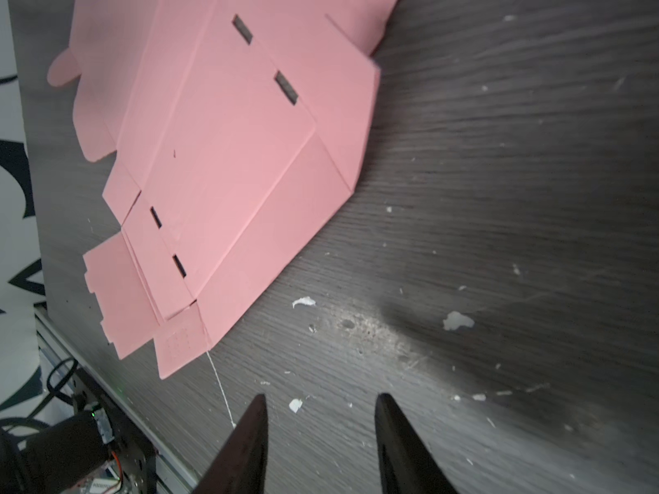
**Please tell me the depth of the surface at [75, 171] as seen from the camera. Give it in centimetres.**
Roughly 30.1 centimetres from the viewpoint.

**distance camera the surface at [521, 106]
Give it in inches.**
It's 3.6 inches away.

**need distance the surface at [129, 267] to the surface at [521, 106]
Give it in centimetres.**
The distance is about 28.5 centimetres.

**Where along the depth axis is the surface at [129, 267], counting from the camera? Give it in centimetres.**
23.7 centimetres.

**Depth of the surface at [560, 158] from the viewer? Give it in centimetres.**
8.8 centimetres from the camera.

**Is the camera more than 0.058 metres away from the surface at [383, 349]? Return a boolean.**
True

